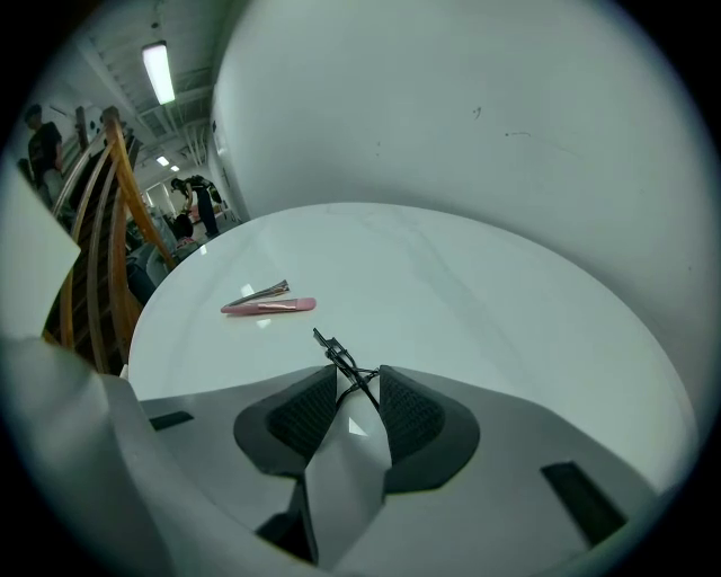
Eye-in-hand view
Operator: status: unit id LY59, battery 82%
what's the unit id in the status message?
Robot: the unit id is LY59.
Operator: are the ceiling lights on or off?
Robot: switched on
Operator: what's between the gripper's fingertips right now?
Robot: there's a thin black cable-like thing at the fingertips.
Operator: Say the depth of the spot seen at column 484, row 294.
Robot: 16.9cm.
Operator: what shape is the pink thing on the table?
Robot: it's long and narrow, like a slim stick.
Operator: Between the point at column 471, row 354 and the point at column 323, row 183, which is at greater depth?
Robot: The point at column 323, row 183.
